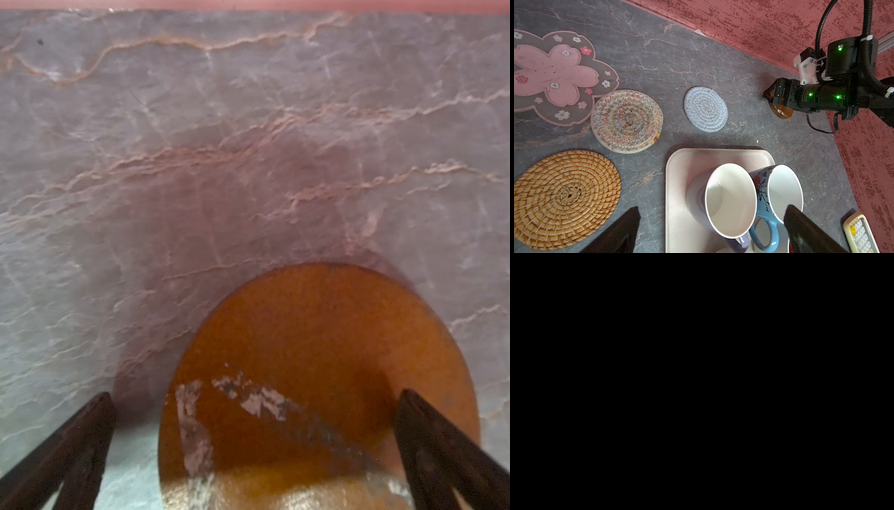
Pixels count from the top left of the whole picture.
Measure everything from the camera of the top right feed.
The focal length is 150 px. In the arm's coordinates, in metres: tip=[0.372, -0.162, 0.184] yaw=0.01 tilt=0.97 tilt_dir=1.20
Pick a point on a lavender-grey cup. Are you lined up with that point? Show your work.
Lavender-grey cup: at (730, 199)
Where the gripper would land, going straight down: (658, 205)
Offset right in the picture: about 0.116 m
Offset up in the picture: about 0.006 m
Picture right, in the arm's axes = (cos(yaw), sin(yaw)) = (cos(0.01), sin(0.01)) = (1.000, 0.010)
Picture up, in the arm's axes = (-sin(yaw), cos(yaw)) = (-0.010, 1.000)
Move = offset right * picture right + offset up * picture up = 0.116 * (1.000, 0.010) + 0.006 * (-0.010, 1.000) = (0.116, 0.007) m
New position = tip + move = (0.372, -0.162) + (0.116, 0.007) = (0.488, -0.155) m
Length of the move = sqrt(0.116^2 + 0.007^2) = 0.116 m
Lined up (within 0.02 m)? 0.116 >= 0.02, so no
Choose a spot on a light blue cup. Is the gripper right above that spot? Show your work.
Light blue cup: at (782, 188)
Where the gripper would land, going straight down: (658, 205)
Offset right in the picture: about 0.193 m
Offset up in the picture: about 0.022 m
Picture right, in the arm's axes = (cos(yaw), sin(yaw)) = (cos(0.01), sin(0.01)) = (1.000, 0.010)
Picture up, in the arm's axes = (-sin(yaw), cos(yaw)) = (-0.010, 1.000)
Move = offset right * picture right + offset up * picture up = 0.193 * (1.000, 0.010) + 0.022 * (-0.010, 1.000) = (0.193, 0.024) m
New position = tip + move = (0.372, -0.162) + (0.193, 0.024) = (0.565, -0.138) m
Length of the move = sqrt(0.193^2 + 0.024^2) = 0.194 m
Lined up (within 0.02 m)? 0.194 >= 0.02, so no
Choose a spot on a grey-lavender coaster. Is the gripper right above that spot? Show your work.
Grey-lavender coaster: at (706, 108)
Where the gripper would land, going straight down: (658, 205)
Offset right in the picture: about 0.080 m
Offset up in the picture: about 0.181 m
Picture right, in the arm's axes = (cos(yaw), sin(yaw)) = (cos(0.01), sin(0.01)) = (1.000, 0.010)
Picture up, in the arm's axes = (-sin(yaw), cos(yaw)) = (-0.010, 1.000)
Move = offset right * picture right + offset up * picture up = 0.080 * (1.000, 0.010) + 0.181 * (-0.010, 1.000) = (0.078, 0.182) m
New position = tip + move = (0.372, -0.162) + (0.078, 0.182) = (0.450, 0.020) m
Length of the move = sqrt(0.078^2 + 0.182^2) = 0.198 m
Lined up (within 0.02 m)? 0.198 >= 0.02, so no
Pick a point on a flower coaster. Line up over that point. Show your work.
Flower coaster: at (553, 72)
Where the gripper would land, going straight down: (658, 205)
Offset right in the picture: about -0.173 m
Offset up in the picture: about 0.172 m
Picture right, in the arm's axes = (cos(yaw), sin(yaw)) = (cos(0.01), sin(0.01)) = (1.000, 0.010)
Picture up, in the arm's axes = (-sin(yaw), cos(yaw)) = (-0.010, 1.000)
Move = offset right * picture right + offset up * picture up = -0.173 * (1.000, 0.010) + 0.172 * (-0.010, 1.000) = (-0.175, 0.170) m
New position = tip + move = (0.372, -0.162) + (-0.175, 0.170) = (0.197, 0.008) m
Length of the move = sqrt((-0.175)^2 + 0.170^2) = 0.244 m
Lined up before the move (within 0.02 m)? 0.244 >= 0.02, so no
